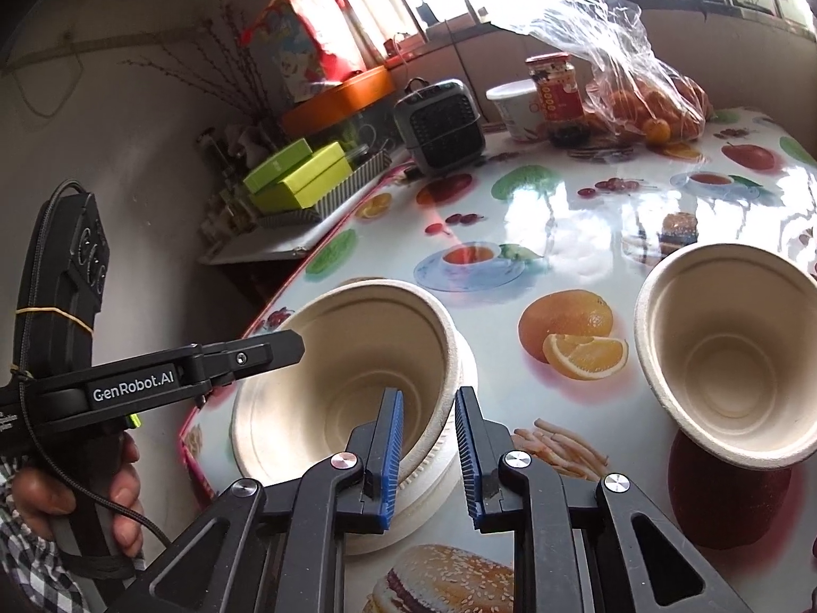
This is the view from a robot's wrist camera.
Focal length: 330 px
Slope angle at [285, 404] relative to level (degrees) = 66 degrees
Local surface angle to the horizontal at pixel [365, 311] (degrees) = 54 degrees
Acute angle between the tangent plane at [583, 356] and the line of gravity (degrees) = 89 degrees
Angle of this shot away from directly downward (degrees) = 53 degrees
